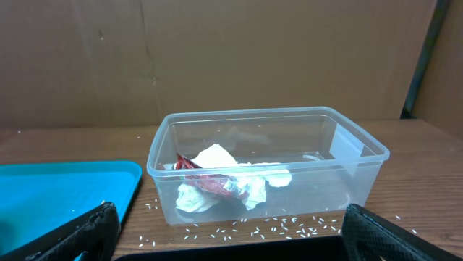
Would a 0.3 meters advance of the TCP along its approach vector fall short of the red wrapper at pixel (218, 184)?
No
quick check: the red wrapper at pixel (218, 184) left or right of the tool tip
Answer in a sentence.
Measured against the claw, the red wrapper at pixel (218, 184) lies left.
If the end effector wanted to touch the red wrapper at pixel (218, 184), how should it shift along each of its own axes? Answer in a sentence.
In the end effector's own frame, reaching the red wrapper at pixel (218, 184) takes a move of 0.015 meters left, 0.114 meters down and 0.168 meters forward.
